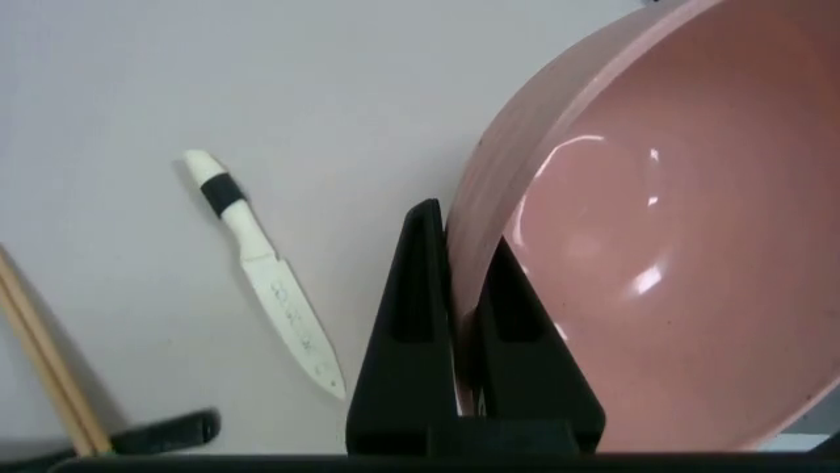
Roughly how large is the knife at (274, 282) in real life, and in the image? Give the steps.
Physical size ≈ 19.8 cm
Endpoints: (203, 151), (334, 394)
Size in the image = √((334 − 203)² + (394 − 151)²) = 276 px
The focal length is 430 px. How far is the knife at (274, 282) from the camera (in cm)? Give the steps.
Distance from the camera = focal length × physical size / size in the image = 430 × 19.8 / 276 = 30.8 cm
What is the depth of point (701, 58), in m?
0.11
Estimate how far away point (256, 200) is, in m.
0.32
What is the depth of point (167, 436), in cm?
24.4
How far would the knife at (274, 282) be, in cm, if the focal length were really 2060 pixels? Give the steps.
Distance from the camera = focal length × physical size / size in the image = 2060 × 19.8 / 276 = 147.8 cm
